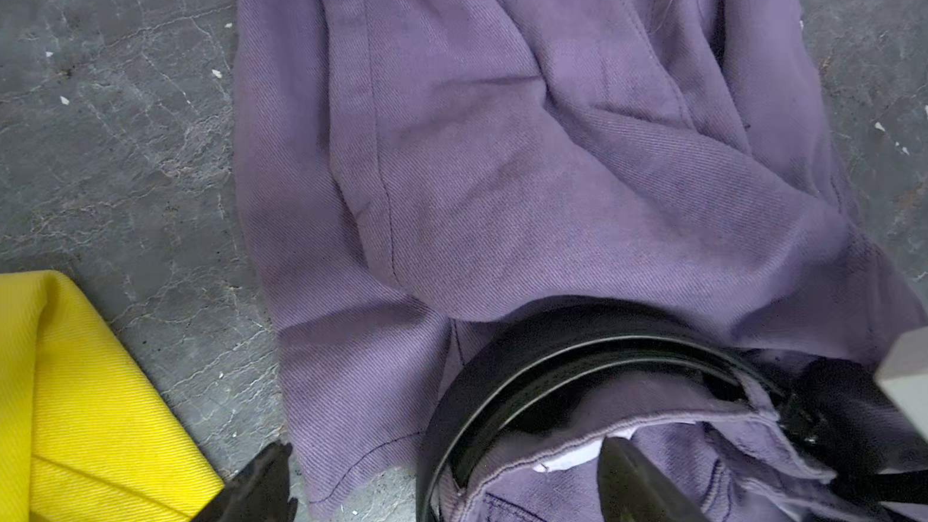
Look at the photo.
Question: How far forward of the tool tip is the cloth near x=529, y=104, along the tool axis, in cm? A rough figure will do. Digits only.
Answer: 12

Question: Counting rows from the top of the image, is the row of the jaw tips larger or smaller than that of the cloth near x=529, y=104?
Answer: larger

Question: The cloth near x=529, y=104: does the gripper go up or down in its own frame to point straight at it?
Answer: up

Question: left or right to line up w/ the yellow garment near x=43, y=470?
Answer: left

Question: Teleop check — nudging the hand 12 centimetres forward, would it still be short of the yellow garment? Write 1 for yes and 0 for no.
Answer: 0

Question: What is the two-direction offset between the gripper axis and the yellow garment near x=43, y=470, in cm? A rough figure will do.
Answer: 18 to the left and 7 down

